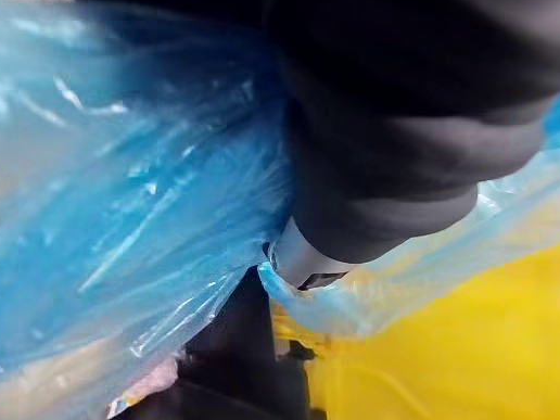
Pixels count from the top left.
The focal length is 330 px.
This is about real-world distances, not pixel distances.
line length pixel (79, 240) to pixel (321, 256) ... 7.9 centimetres
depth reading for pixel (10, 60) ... 8.2 centimetres
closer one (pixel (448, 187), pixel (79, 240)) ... Pixel (448, 187)
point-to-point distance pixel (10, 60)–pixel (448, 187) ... 10.5 centimetres
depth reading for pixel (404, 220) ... 8.1 centimetres
